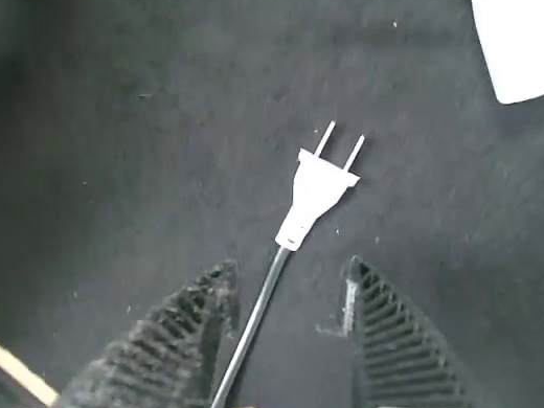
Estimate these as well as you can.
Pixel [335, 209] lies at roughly 0.191 metres from the camera.
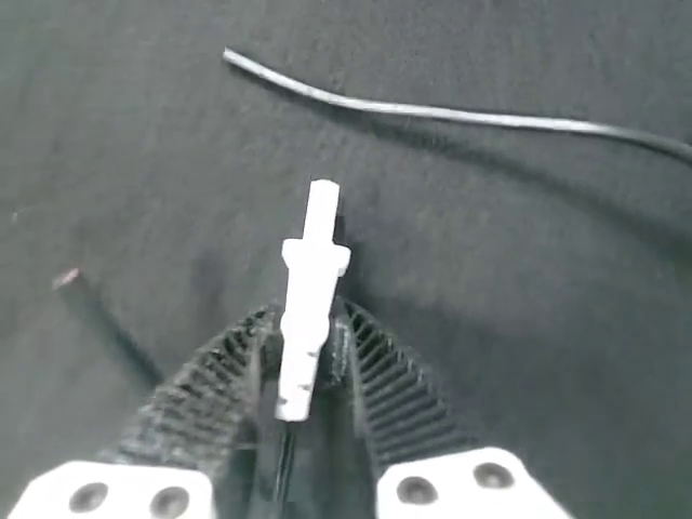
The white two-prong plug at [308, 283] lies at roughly 0.113 metres from the camera.
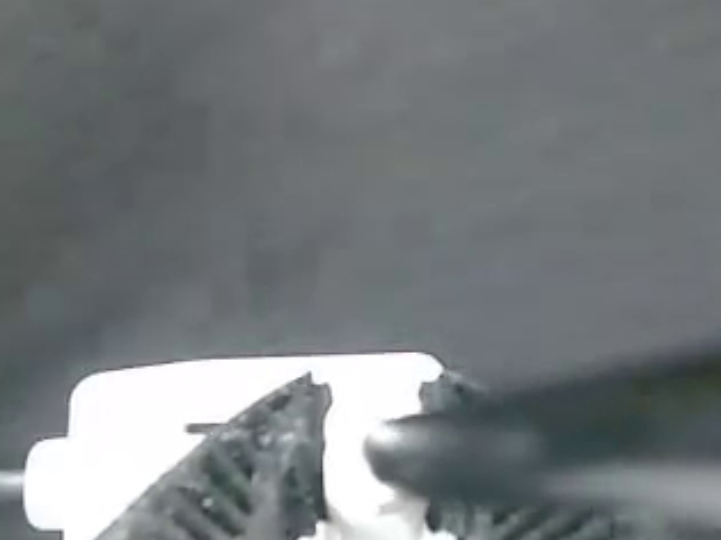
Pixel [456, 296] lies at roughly 0.163 metres from the camera.
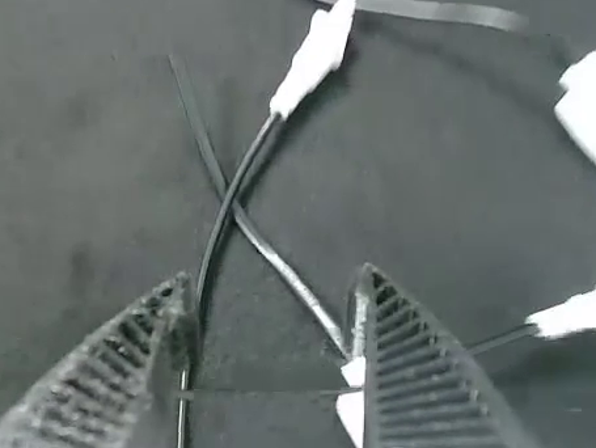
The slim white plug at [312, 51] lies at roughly 0.229 metres from the camera.
